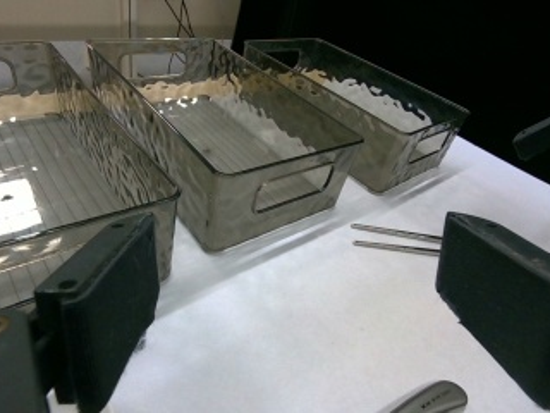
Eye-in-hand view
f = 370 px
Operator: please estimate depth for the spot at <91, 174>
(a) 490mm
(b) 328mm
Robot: b
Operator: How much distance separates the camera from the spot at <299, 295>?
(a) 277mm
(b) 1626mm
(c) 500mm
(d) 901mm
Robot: a
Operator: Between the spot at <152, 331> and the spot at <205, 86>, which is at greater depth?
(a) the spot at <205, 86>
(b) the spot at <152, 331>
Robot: a
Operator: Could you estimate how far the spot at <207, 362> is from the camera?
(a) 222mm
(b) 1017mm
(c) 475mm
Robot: a
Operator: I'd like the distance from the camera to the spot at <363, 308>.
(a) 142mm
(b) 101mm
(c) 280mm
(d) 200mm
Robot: c
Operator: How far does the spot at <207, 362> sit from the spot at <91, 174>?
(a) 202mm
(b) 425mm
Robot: a
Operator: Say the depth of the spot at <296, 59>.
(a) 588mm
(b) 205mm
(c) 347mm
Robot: a
